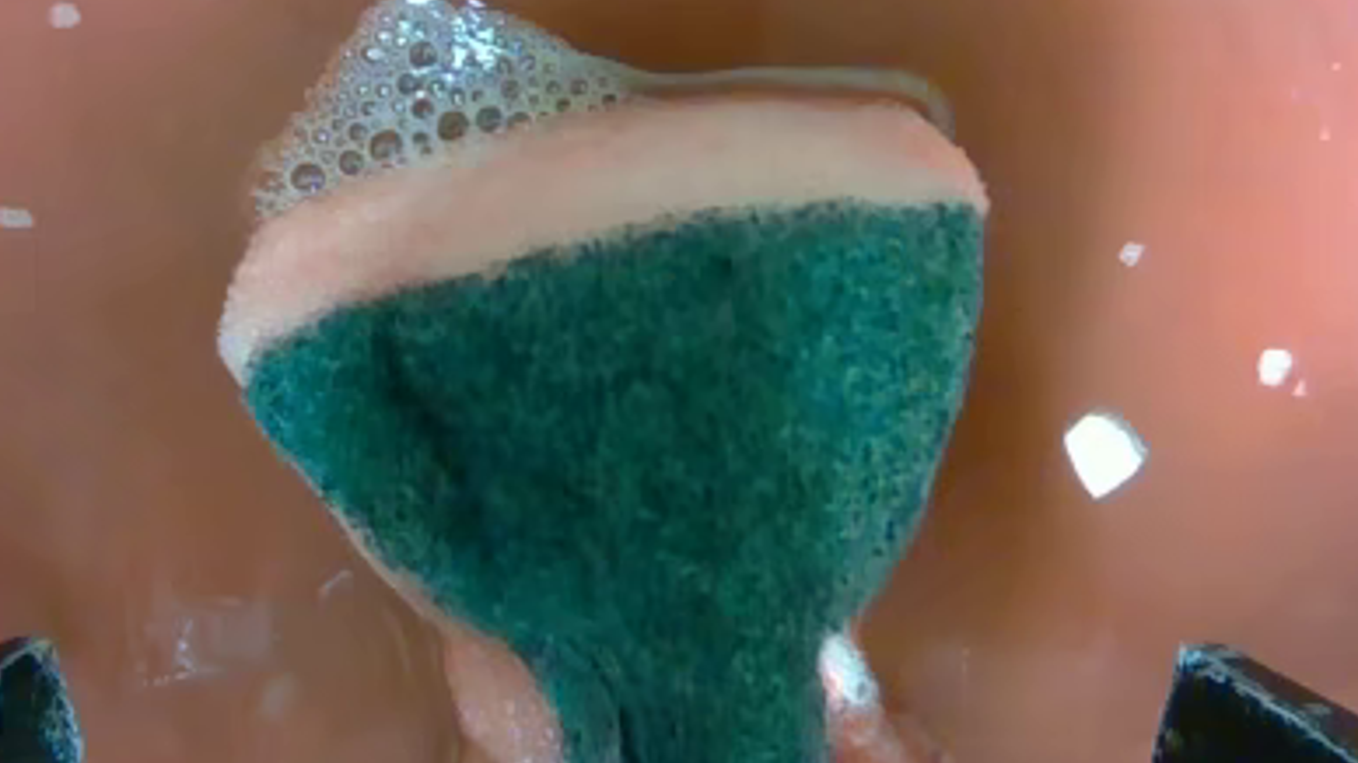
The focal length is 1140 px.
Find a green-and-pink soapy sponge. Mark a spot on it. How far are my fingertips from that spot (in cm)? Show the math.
Where the fingertips would meet: pixel (607, 706), depth ≈ 9.5 cm
Green-and-pink soapy sponge: pixel (638, 435), depth ≈ 7.5 cm
Forward = object depth - fingertip depth = 7.5 - 9.5 = -2.0 cm
Right of the fingertips ≈ 0.2 cm
Down from the fingertips ≈ -2.5 cm
Distance = √(forward² + right² + down²) = √((-2.0)² + 0.2² + (-2.5)²) = 3.2 cm
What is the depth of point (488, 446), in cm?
7.7
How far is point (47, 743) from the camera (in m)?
0.093
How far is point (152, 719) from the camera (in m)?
0.104
